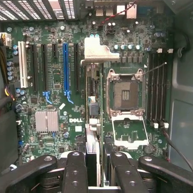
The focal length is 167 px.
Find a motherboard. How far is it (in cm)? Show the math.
Location: (54, 129)
Endpoints: (15, 93), (171, 80)
Size in the image = sqrt((171 - 15)**2 + (93 - 80)**2) = 157 px
Physical size ~ 30.6 cm
Distance = focal length * physical size / size in the image = 167 * 30.6 / 157 = 32.5 cm
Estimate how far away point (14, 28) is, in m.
0.312
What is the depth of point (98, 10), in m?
0.295
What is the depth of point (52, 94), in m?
0.330
